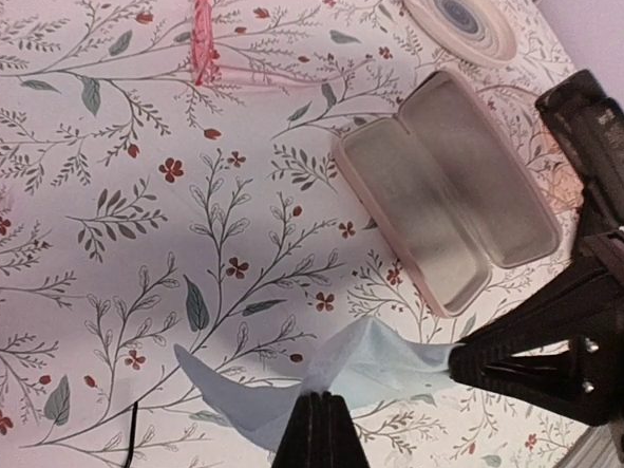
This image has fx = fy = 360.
Question: Can you see whether pixel (565,176) or pixel (312,245) is farther from the camera?
Answer: pixel (565,176)

Question: Please tell me whether pixel (574,288) or pixel (597,170) is farther from the camera.
Answer: pixel (574,288)

Question: Estimate the real-world distance between pixel (597,170) and pixel (428,112).
Answer: 18.5 centimeters

